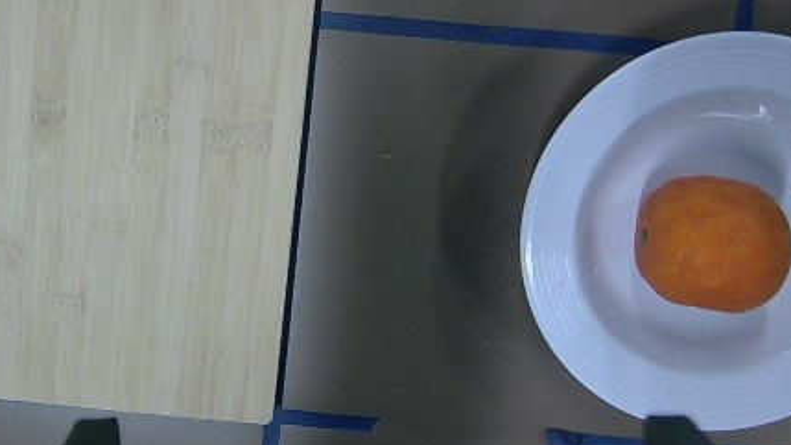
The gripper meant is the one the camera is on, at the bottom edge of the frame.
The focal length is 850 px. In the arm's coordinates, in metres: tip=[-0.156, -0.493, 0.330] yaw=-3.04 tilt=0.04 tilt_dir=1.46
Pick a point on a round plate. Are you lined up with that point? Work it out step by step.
Round plate: pixel (734, 106)
Spot straight below the gripper: (334, 146)
Gap right in the image ≈ 0.220 m
Gap up in the image ≈ 0.024 m
Image right, in the arm's axes = (cos(yaw), sin(yaw)) = (cos(-3.04), sin(-3.04)) = (-0.995, -0.101)
Image up, in the arm's axes = (-sin(yaw), cos(yaw)) = (0.101, -0.995)
Move = gap right * image right + gap up * image up = 0.220 * (-0.995, -0.101) + 0.024 * (0.101, -0.995) = (-0.216, -0.046) m
Goal = tip + move = (-0.156, -0.493) + (-0.216, -0.046) = (-0.372, -0.539) m
Distance to move = sqrt((-0.216)^2 + (-0.046)^2) = 0.221 m
Lined up (within 0.02 m)? 0.221 >= 0.02, so no
